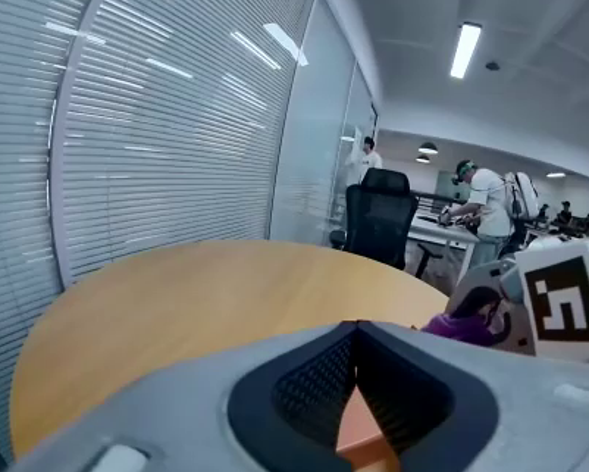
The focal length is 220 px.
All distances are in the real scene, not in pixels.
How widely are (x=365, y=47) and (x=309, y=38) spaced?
143.7cm

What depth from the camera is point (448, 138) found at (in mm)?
3171

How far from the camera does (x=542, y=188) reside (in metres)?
3.198

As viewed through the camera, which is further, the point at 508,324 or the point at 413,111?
the point at 413,111

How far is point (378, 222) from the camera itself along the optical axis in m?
1.458

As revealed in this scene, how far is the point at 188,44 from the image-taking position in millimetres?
652

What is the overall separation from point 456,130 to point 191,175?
4313 mm

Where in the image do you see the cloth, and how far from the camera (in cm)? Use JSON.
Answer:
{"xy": [470, 321], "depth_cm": 18.5}

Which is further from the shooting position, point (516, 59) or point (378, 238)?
point (516, 59)

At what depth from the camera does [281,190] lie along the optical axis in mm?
1496

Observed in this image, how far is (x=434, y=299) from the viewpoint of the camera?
571mm

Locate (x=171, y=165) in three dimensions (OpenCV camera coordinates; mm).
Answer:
(-469, -248, 800)

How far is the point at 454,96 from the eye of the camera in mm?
2878

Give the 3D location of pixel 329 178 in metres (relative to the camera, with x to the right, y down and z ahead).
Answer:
(0.349, -0.594, 2.232)

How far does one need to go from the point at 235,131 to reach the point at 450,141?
4.035m

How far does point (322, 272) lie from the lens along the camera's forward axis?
72.4cm

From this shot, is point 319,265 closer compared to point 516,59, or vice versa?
point 319,265

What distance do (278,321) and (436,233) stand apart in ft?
5.494
